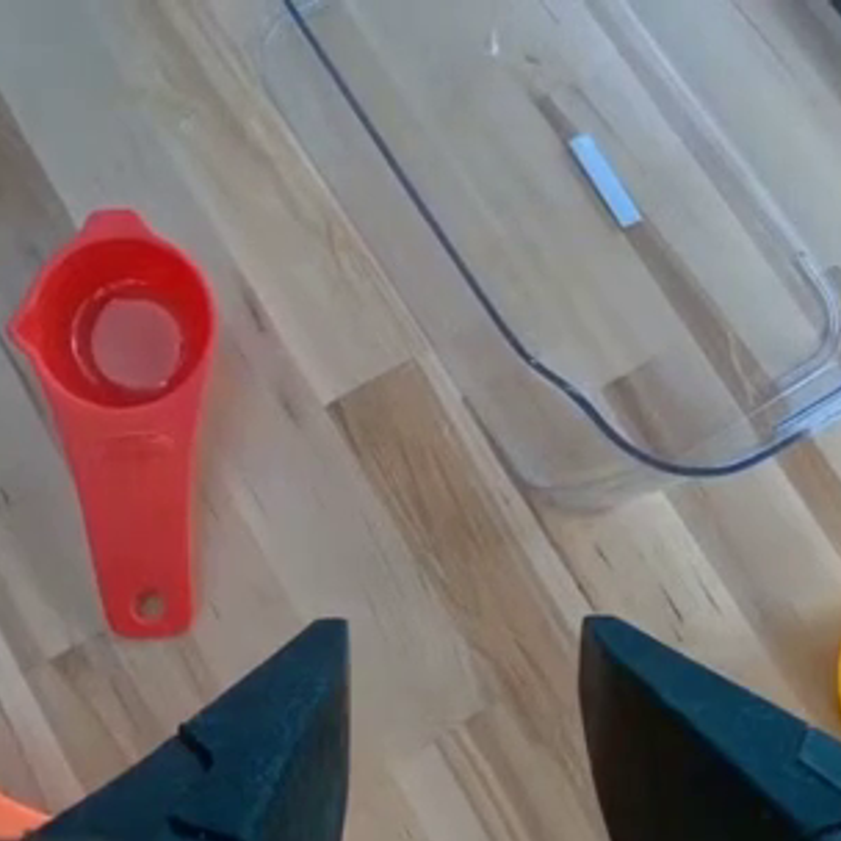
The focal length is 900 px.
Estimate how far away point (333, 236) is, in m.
0.34
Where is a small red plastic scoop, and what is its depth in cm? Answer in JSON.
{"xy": [112, 327], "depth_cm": 31.2}
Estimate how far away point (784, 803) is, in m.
0.06
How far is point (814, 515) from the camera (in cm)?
32.9
